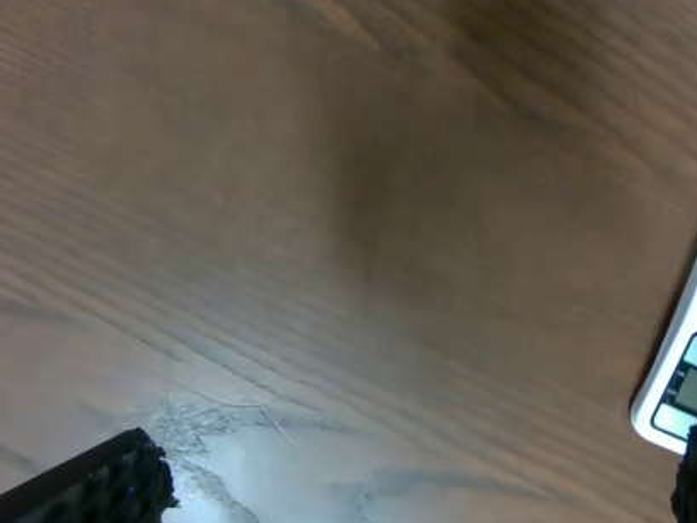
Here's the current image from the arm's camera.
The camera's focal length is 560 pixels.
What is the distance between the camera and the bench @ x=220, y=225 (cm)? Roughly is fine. About 28 centimetres
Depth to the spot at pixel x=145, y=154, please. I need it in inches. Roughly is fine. About 11 inches
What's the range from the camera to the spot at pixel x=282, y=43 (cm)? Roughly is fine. About 28 centimetres
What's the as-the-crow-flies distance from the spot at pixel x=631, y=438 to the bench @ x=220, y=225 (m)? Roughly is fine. About 0.24 metres
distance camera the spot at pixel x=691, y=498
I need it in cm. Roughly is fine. About 9 centimetres
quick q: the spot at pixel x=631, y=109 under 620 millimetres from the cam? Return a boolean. True
